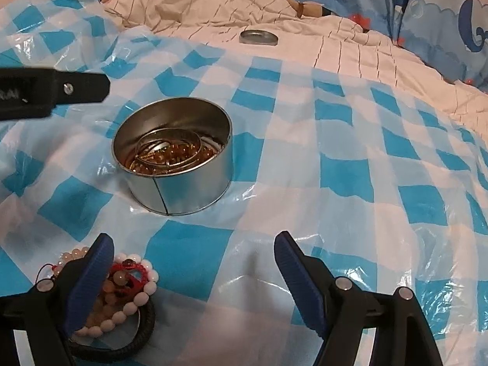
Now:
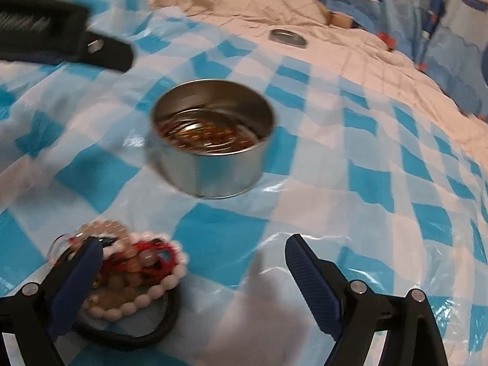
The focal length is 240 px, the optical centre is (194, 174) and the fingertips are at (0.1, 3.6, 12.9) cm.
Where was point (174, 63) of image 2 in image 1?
[139, 86]
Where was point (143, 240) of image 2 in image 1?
[117, 261]
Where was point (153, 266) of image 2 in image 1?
[126, 285]
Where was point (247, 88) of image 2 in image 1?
[205, 101]
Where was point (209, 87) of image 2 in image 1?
[169, 106]
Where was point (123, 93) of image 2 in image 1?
[92, 124]
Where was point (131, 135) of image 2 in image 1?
[102, 163]
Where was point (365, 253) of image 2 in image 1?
[342, 251]
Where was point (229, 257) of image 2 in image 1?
[198, 270]
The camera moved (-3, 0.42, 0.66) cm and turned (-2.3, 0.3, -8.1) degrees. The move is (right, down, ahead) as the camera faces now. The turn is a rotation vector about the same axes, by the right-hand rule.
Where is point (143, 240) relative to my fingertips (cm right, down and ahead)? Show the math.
Match in image 1: (117, 261)
Lens distortion: too large to triangulate
Depth by eye ≈ 14.7 cm
Right of the camera ≈ -3.2 cm
Down from the camera ≈ 4.2 cm
Offset = (right, down, depth) - fingertips = (-3.2, 4.2, 14.7) - (0.1, 3.6, 12.9) = (-3.3, 0.6, 1.8) cm
Between the fingers? no
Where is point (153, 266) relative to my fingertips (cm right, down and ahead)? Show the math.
Match in image 1: (126, 285)
Lens distortion: too large to triangulate
Depth by eye ≈ 13.5 cm
Right of the camera ≈ -2.4 cm
Down from the camera ≈ 5.5 cm
Offset = (right, down, depth) - fingertips = (-2.4, 5.5, 13.5) - (0.1, 3.6, 12.9) = (-2.5, 1.9, 0.6) cm
Between the fingers? no
